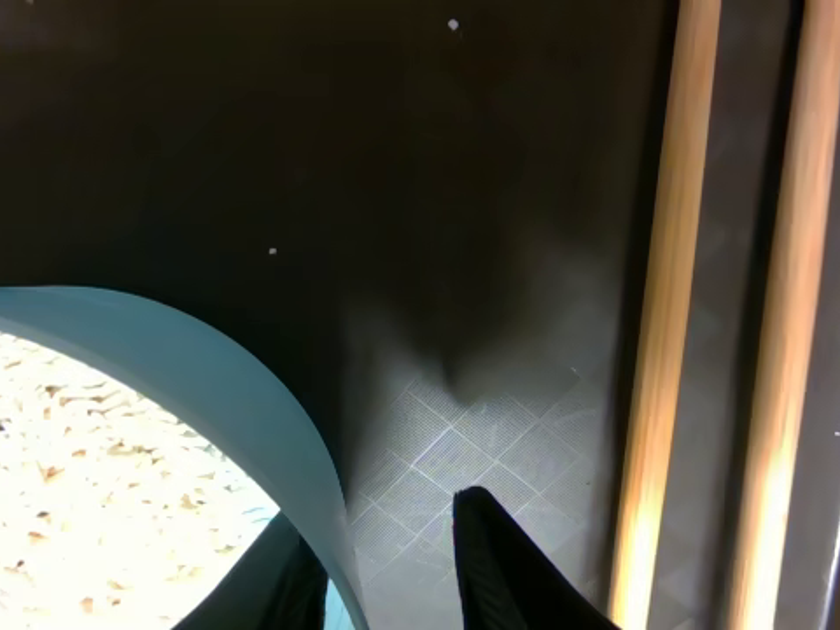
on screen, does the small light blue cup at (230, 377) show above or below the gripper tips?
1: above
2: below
1
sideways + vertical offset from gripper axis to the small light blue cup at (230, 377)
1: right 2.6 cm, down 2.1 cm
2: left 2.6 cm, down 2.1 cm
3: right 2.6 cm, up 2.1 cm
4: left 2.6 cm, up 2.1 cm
4
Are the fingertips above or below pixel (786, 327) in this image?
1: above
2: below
2
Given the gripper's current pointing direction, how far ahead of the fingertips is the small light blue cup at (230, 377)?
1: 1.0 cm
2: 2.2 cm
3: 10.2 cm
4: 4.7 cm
1
